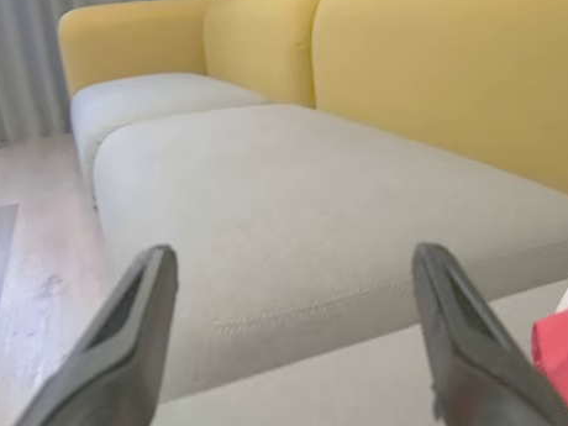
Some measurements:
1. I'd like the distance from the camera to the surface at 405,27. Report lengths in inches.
That's 45.9 inches.
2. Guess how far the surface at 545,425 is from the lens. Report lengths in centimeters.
Depth: 7.1 centimeters.
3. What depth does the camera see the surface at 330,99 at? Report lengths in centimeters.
154.8 centimeters from the camera.
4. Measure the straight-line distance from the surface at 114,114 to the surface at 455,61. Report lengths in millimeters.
~1053 millimeters
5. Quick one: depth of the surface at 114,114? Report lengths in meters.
It's 1.741 meters away.
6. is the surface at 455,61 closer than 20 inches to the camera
no
